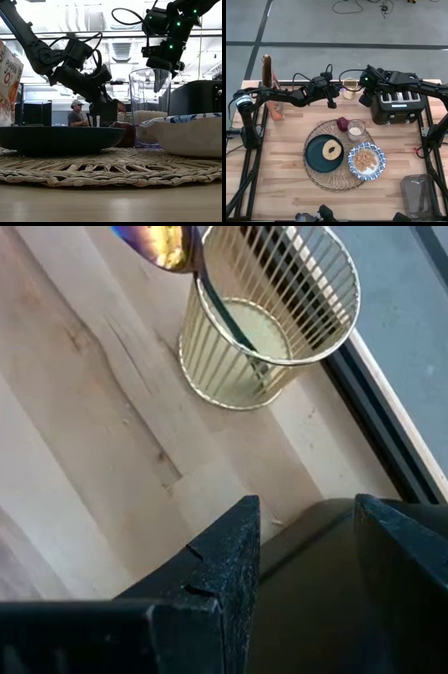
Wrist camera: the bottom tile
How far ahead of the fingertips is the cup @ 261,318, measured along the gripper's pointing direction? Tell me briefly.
202 millimeters forward.
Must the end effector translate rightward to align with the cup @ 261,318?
no
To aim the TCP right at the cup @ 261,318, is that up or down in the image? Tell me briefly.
Move the hand up.
